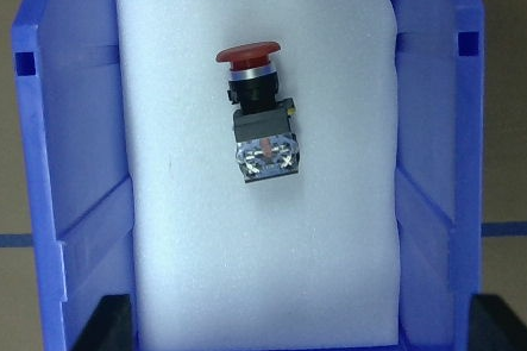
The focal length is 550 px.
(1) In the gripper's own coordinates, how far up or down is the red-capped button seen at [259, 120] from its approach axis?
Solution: up: 3.2 centimetres
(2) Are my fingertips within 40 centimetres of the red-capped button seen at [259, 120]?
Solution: yes
